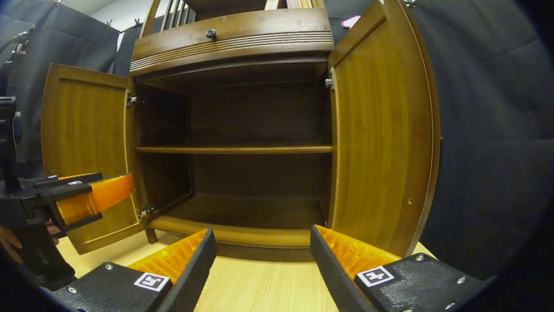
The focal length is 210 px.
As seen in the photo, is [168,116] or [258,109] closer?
[168,116]

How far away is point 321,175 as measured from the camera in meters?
0.846

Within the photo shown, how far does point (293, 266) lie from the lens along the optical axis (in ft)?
1.728

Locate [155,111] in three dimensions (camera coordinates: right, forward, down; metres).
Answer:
(-0.434, 0.617, -0.175)

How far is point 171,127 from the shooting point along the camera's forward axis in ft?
2.412

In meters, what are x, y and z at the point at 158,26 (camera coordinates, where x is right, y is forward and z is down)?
(-0.753, 0.884, -0.941)

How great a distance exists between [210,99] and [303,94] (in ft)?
1.429

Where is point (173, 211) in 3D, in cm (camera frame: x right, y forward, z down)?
(-40.4, 71.0, 26.4)

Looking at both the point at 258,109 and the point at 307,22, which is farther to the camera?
the point at 258,109

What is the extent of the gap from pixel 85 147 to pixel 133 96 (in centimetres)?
24.8

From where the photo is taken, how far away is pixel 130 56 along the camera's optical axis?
0.950m

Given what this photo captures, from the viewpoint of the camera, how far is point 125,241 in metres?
0.562

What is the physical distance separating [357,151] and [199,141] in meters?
0.774

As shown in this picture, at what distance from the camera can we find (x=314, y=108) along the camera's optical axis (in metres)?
0.846

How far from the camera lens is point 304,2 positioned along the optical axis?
516 millimetres

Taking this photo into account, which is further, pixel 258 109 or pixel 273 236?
pixel 258 109

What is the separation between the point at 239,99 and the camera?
2.856 ft

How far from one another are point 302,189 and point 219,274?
0.550m

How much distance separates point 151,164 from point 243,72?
47.3cm

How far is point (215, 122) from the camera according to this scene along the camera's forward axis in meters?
0.890

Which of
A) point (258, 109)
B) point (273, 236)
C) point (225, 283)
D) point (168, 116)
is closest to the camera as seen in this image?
point (225, 283)

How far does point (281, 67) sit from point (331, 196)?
0.392 m

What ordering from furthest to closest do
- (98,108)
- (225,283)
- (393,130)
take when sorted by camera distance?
(225,283), (98,108), (393,130)
